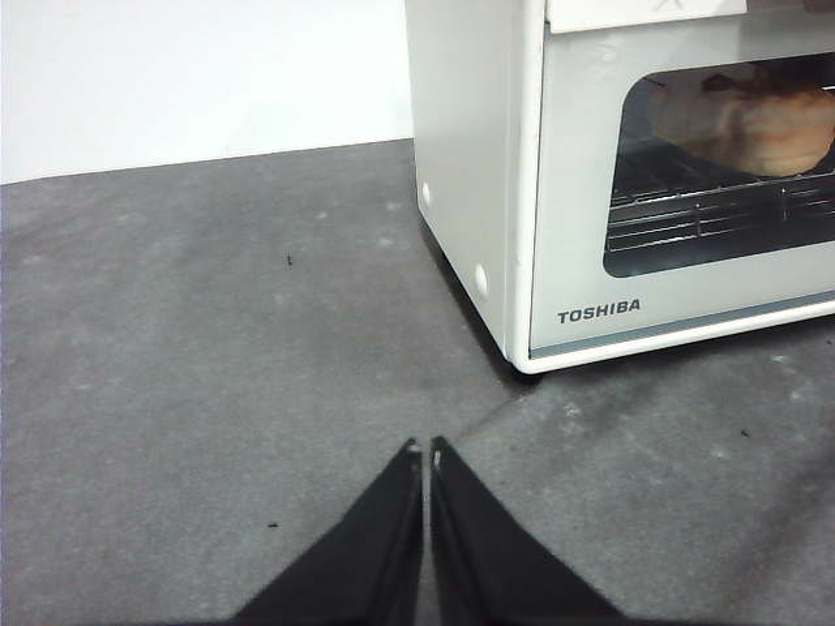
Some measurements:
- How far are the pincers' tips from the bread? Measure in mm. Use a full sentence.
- The straight-line distance between the gripper tips and the bread is 245 millimeters.
